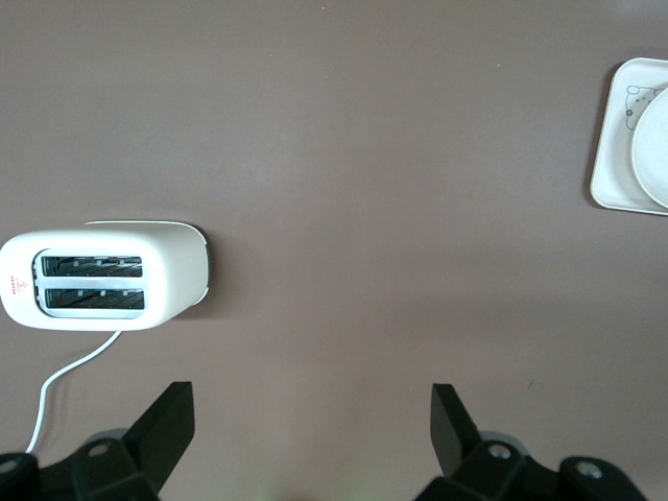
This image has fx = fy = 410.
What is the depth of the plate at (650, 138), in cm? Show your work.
Actual span ≈ 13.6 cm
Edge pixels: (649, 104), (649, 195)
Apparent span = 195 - 104 = 91 px
Depth = focal length × actual span / apparent span = 410 × 13.6 / 91 = 61.3 cm
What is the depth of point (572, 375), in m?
0.67
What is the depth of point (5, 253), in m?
0.50
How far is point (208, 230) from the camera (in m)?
0.65
